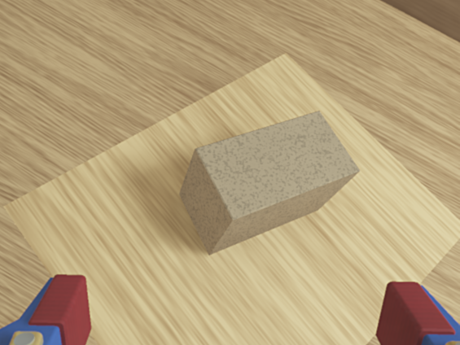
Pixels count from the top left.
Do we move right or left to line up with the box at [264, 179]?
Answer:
right
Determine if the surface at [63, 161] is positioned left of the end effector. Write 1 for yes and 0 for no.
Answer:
1
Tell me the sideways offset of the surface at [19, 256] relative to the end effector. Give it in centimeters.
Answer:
left 14.4 centimetres
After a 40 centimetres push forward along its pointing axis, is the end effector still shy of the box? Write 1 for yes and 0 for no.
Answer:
0
